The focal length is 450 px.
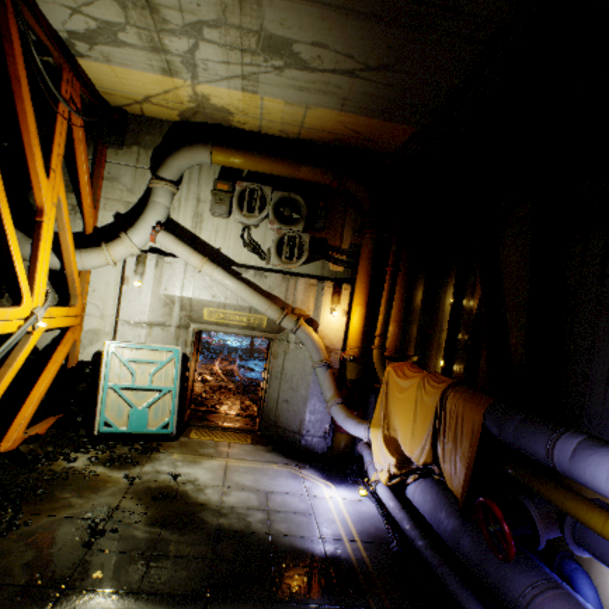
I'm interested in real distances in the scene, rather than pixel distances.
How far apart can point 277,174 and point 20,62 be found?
5.19 meters

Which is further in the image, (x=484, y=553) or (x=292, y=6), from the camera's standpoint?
(x=292, y=6)

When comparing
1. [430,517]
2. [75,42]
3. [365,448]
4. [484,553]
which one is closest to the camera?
[484,553]

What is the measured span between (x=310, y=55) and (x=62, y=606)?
777 cm

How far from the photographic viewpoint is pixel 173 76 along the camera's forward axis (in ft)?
27.5

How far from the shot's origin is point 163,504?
6753 mm

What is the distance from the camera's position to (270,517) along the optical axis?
6851 mm

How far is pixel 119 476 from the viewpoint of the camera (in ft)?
24.8

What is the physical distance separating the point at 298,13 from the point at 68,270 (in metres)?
6.57

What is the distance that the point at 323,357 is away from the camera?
1018 centimetres

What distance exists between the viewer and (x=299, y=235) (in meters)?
10.3

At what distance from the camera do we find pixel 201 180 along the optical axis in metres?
10.6

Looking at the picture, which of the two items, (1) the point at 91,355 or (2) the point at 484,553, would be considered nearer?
(2) the point at 484,553

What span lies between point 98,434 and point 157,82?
7.03m

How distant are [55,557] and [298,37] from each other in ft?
24.7

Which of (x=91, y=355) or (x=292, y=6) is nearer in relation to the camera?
(x=292, y=6)

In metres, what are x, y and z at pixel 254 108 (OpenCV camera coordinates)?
(-1.01, -3.93, 9.25)

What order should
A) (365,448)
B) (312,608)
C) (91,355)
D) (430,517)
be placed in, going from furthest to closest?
(91,355) → (365,448) → (430,517) → (312,608)

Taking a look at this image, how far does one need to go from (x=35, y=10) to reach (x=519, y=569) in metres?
9.63

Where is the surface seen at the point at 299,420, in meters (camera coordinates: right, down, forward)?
(-0.12, 2.77, 10.56)

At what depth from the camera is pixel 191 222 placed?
34.8ft

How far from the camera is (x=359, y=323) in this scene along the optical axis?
34.1ft

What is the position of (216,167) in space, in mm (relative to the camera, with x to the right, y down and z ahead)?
(-2063, -3182, 10675)
